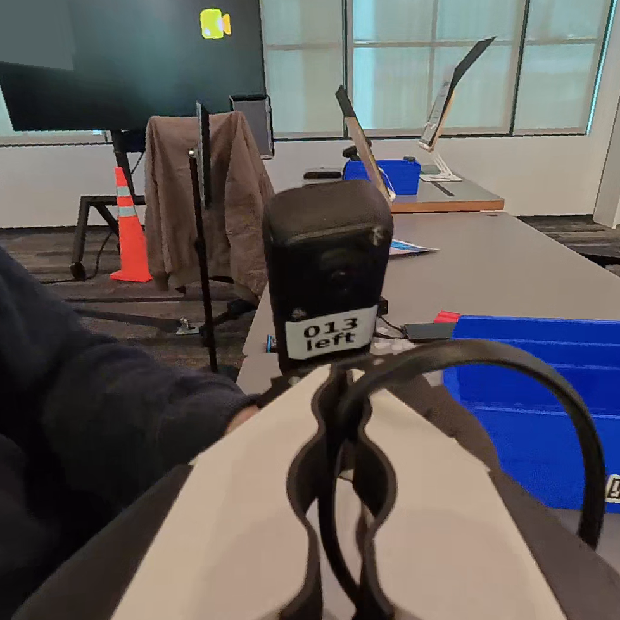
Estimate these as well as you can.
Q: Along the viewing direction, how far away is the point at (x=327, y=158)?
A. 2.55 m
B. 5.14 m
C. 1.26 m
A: B.
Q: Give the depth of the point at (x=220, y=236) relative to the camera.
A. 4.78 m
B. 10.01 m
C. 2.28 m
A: C.
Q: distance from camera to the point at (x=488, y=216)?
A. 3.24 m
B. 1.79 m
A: B.
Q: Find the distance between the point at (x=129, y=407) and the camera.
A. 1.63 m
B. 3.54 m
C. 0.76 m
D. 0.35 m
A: D.
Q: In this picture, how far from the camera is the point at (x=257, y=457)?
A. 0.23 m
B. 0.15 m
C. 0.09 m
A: C.
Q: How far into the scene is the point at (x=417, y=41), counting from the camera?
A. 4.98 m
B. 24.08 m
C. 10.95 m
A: A.
